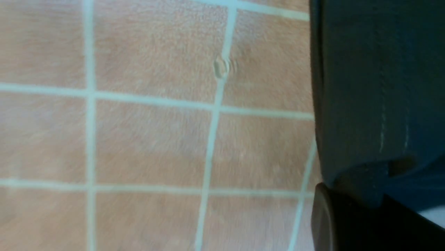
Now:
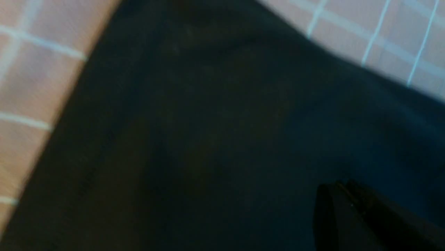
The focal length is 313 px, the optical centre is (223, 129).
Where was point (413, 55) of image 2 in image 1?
out of view
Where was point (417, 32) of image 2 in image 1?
out of view
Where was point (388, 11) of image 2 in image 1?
out of view
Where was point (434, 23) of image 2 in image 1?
out of view
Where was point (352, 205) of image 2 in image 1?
on the gripper
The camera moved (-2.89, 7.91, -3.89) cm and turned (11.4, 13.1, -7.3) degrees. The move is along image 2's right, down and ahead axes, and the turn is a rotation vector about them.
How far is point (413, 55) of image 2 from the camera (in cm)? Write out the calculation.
Match in image 1: out of view, so can't triangulate
Estimated depth ≈ 21.9 cm
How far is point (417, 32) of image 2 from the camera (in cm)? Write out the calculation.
Match in image 1: out of view, so can't triangulate
Estimated depth ≈ 21.7 cm
